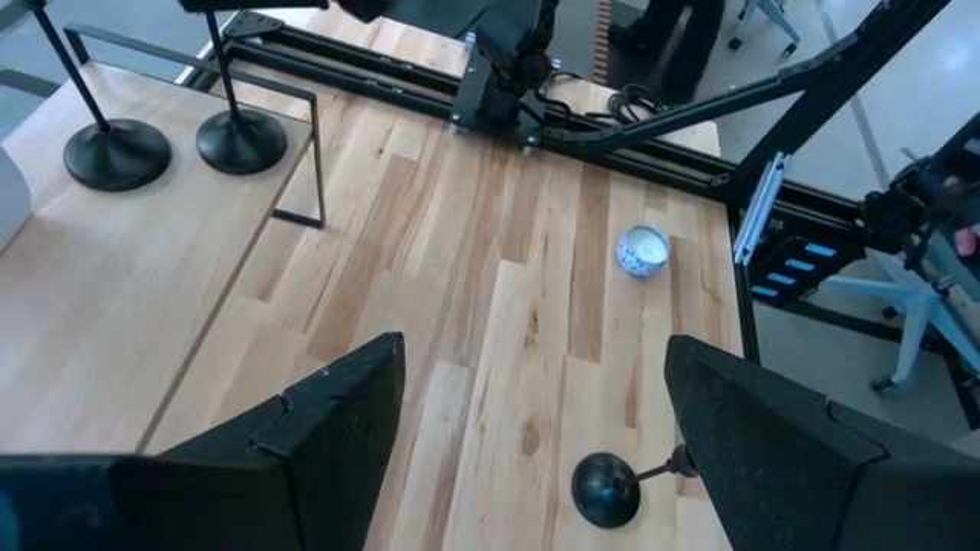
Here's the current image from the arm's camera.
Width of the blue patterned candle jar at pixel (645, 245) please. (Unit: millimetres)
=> 65 mm
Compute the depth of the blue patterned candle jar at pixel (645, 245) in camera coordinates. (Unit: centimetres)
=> 62.1 cm
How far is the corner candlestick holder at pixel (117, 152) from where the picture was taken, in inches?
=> 14.4 in
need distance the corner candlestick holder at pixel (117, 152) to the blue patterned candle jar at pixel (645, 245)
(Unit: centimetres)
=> 53.9 cm
